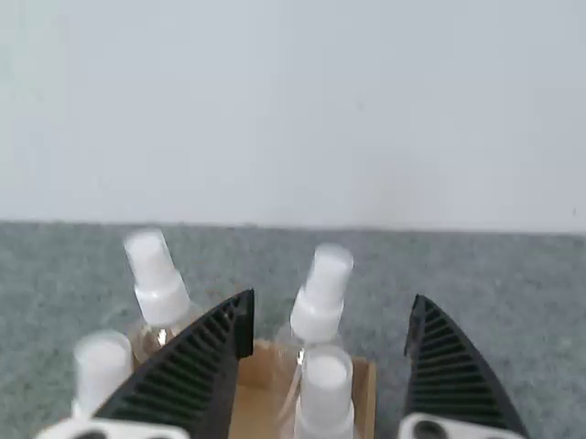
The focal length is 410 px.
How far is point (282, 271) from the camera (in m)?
0.383
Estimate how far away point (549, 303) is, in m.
0.360
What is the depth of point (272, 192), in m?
0.414
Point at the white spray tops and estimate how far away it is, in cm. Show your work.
Position in the image: (323, 286)
Opposite edges: (300, 289), (343, 299)
Size in the image = √((343 - 300)² + (299 - 289)²) = 44 px
True size ≈ 2.1 cm
Depth = focal length · true size / size in the image = 410 · 2.1 / 44 = 19.6 cm
